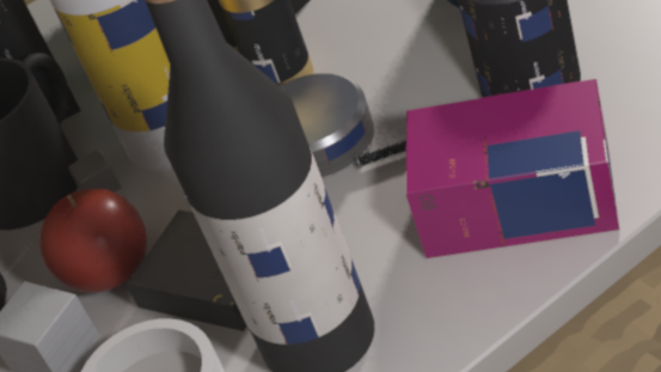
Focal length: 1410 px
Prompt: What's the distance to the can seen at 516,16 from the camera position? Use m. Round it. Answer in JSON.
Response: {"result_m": 0.94}

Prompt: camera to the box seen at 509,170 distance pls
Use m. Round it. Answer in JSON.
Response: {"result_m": 0.88}

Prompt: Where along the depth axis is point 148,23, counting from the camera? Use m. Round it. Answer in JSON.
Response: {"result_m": 0.99}

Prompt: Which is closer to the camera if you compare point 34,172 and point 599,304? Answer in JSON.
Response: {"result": "point 34,172"}

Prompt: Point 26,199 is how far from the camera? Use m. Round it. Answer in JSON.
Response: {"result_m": 1.05}

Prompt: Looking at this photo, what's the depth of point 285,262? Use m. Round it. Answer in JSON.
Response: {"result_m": 0.81}

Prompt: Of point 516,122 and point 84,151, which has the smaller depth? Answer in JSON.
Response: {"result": "point 516,122"}

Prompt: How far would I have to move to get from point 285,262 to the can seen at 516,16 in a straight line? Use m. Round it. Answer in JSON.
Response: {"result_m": 0.25}

